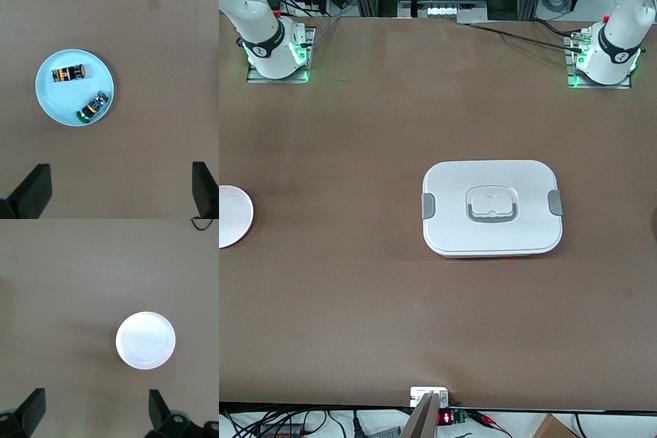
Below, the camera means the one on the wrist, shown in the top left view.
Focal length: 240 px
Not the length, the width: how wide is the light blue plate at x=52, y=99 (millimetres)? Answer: ~187 mm
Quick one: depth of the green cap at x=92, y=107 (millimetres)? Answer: ~546 mm
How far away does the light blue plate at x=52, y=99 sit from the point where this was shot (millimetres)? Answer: ~581 mm
